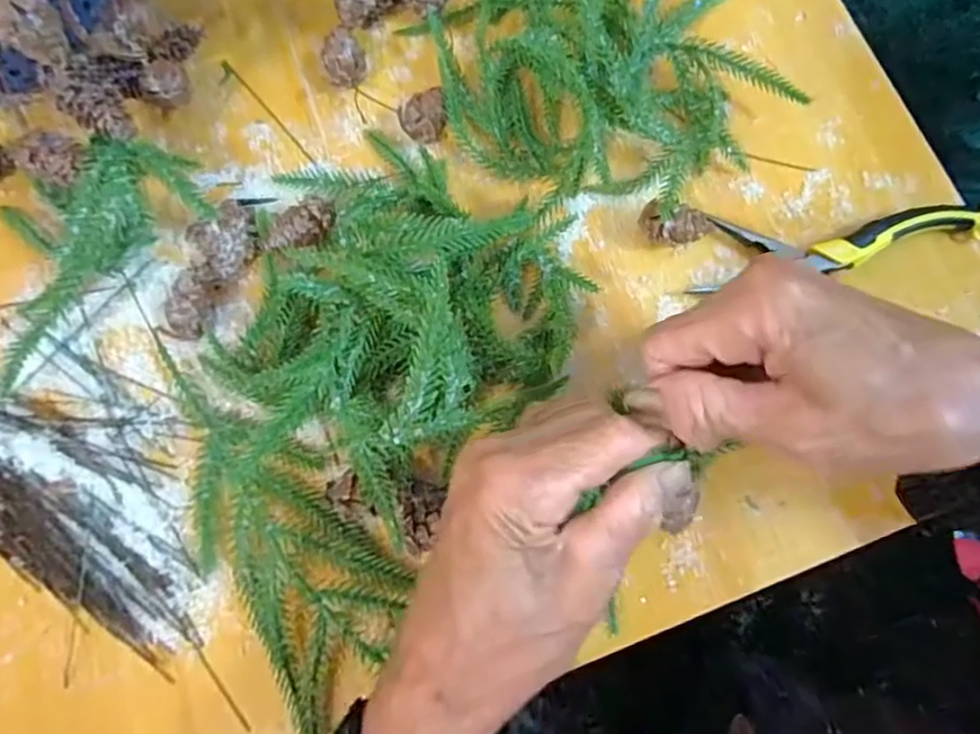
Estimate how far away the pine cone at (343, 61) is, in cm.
35.7
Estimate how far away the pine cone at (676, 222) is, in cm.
32.5
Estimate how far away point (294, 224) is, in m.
0.31
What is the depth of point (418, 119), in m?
0.33
